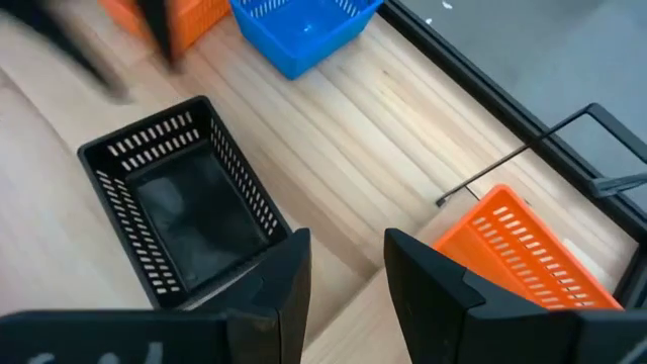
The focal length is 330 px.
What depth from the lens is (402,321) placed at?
0.298 feet

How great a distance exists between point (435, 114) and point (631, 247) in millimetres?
271

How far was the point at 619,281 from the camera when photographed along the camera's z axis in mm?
357

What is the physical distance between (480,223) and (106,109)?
0.382 metres

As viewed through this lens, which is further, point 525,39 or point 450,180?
point 525,39

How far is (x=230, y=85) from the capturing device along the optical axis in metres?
0.369

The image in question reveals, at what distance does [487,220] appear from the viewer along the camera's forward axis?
283mm

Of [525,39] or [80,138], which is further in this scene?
[525,39]

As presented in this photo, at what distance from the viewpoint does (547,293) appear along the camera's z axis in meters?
0.277

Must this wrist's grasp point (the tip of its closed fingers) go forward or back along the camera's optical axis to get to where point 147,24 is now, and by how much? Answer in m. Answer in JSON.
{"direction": "forward", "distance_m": 0.070}

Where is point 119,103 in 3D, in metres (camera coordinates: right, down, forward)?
(-0.211, -0.084, 0.340)

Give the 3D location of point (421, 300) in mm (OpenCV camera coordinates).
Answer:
(24, 28, 79)

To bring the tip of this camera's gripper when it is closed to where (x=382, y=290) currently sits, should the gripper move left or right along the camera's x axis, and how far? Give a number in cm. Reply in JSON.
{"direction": "right", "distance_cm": 3.9}

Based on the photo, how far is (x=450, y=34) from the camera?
1630 mm

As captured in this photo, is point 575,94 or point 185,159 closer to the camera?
point 185,159

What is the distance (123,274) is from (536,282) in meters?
0.357

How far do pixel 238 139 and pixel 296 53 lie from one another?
13.5cm

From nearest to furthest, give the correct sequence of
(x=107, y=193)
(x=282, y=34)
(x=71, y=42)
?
(x=71, y=42) → (x=107, y=193) → (x=282, y=34)

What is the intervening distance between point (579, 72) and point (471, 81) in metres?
1.775

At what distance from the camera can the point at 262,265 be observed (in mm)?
77

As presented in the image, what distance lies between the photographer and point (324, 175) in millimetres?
348

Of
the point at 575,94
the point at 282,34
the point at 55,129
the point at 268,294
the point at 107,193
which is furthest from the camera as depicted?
the point at 575,94

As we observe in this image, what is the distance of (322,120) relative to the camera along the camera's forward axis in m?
0.372

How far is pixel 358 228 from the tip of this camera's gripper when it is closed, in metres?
0.227

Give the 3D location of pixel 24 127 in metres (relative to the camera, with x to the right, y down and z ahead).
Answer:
(-0.288, -0.055, 0.315)

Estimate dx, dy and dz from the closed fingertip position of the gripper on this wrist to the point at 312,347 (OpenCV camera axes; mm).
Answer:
(-18, 105, 138)

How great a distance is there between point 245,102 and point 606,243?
441 mm
